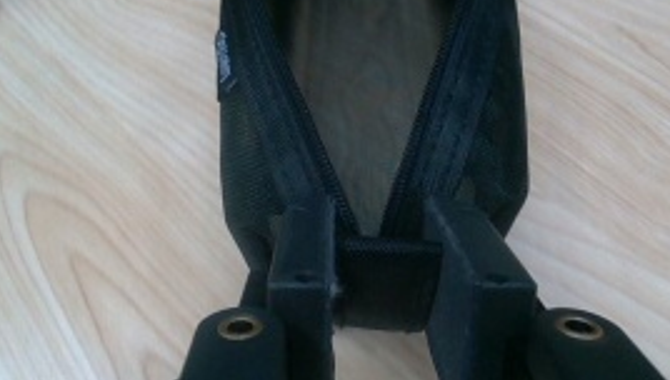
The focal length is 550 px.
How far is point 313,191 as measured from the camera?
0.367 feet

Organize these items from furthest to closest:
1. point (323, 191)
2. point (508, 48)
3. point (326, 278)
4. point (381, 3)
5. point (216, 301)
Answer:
point (381, 3)
point (216, 301)
point (508, 48)
point (323, 191)
point (326, 278)

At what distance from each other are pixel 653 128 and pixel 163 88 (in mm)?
194

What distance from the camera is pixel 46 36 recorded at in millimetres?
268

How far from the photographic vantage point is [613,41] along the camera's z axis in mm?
231

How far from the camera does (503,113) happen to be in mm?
130

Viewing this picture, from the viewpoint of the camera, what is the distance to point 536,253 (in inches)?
6.78

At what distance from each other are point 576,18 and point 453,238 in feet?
0.639

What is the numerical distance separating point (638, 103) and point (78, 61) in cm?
24.0

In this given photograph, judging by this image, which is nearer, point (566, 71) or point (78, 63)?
point (566, 71)

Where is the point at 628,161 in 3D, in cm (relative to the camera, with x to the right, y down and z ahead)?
(10.2, -1.0, 19.2)

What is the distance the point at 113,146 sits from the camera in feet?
0.713

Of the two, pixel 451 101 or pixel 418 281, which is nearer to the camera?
pixel 418 281

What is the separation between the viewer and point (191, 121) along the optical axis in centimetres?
22.2

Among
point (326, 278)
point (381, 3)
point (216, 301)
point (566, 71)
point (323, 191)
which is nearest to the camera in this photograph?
point (326, 278)

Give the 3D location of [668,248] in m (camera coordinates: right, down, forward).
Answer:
(0.104, 0.018, 0.170)

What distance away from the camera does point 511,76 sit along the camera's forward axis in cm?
13.8

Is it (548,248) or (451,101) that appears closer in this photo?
(451,101)

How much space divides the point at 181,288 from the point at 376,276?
0.330 feet

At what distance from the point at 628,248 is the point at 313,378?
0.443ft

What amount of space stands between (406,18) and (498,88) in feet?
0.398

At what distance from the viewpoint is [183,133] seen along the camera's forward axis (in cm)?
21.9

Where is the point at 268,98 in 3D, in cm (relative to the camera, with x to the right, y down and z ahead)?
(-1.6, -2.1, 12.9)
